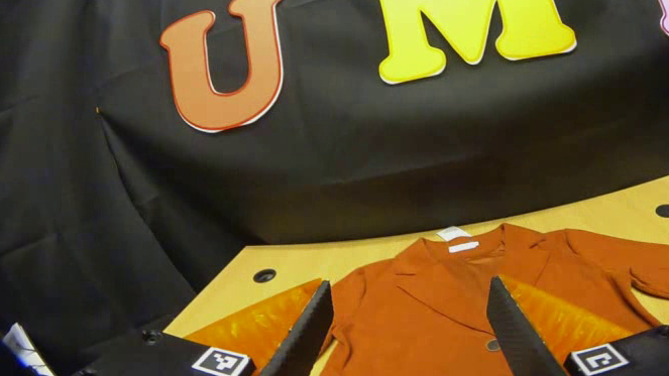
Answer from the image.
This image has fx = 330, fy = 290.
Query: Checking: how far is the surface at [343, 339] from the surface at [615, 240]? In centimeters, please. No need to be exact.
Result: 47 cm or so.
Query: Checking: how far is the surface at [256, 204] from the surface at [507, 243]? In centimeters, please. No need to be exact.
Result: 54 cm or so.
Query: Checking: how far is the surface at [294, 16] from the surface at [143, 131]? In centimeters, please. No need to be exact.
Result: 48 cm or so.
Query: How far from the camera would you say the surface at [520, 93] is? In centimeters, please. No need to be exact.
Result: The camera is 46 cm from the surface at [520, 93].
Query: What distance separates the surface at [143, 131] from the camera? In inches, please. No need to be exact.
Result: Roughly 27 in from the viewpoint.
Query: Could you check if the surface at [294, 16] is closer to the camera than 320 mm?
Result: No.
